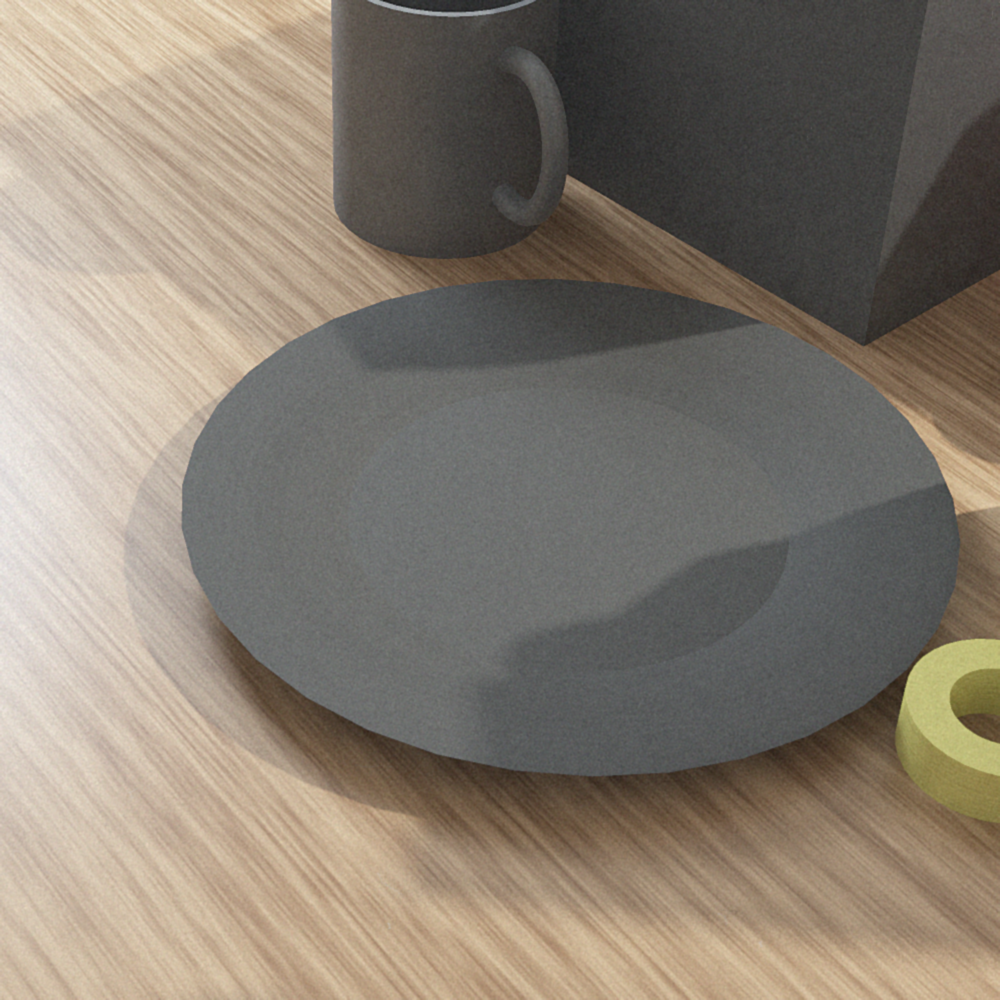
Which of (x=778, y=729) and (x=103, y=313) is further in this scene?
(x=103, y=313)

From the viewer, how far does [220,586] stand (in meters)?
0.638

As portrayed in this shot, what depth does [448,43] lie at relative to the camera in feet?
2.480

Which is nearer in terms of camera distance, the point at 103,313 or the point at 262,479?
the point at 262,479

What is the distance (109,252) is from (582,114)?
7.86 inches

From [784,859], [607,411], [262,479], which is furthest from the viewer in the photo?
[607,411]

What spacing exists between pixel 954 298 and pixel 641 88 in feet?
0.484

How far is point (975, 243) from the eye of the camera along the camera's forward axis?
0.800 metres

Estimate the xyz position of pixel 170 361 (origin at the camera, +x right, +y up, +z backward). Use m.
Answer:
(-0.120, 0.050, -0.754)

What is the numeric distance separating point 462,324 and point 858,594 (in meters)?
0.190

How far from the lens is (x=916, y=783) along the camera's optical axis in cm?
60.6

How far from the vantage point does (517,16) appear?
0.759 meters

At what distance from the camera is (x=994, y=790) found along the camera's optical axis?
588 mm

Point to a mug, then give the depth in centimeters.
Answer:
[446, 123], 77.7 centimeters

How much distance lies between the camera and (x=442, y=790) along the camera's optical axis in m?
0.597

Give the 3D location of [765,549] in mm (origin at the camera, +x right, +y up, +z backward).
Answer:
(87, -16, -680)

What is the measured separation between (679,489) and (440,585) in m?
0.096

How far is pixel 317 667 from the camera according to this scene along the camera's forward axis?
2.014 ft
